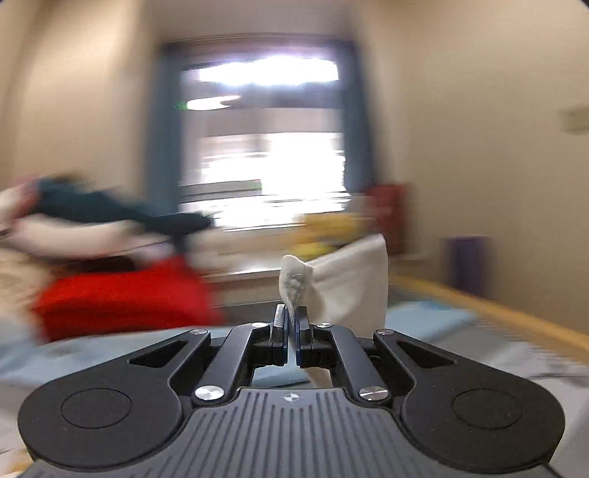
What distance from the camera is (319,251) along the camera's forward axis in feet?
4.161

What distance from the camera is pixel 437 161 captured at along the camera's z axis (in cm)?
125.2

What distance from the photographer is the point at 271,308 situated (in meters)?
1.102

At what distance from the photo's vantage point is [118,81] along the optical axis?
1.037m

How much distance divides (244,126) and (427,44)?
1464 mm

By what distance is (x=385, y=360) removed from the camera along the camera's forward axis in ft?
0.250

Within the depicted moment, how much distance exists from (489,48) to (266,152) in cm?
171.1

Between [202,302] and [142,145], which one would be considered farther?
[142,145]

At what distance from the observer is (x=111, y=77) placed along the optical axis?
3.371 ft

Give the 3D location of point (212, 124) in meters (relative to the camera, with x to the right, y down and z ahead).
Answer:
(-0.639, -0.905, 1.995)

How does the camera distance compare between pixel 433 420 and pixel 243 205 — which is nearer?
pixel 433 420

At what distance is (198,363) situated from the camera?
74mm

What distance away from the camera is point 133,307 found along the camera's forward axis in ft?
1.956

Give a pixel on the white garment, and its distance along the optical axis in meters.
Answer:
(347,286), 0.161 meters

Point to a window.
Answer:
[265,146]

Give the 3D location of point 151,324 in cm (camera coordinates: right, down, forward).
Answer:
(-35.7, 21.0, 60.9)

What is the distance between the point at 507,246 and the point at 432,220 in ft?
1.451

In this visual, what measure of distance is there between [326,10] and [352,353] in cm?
237.7

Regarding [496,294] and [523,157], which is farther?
[496,294]
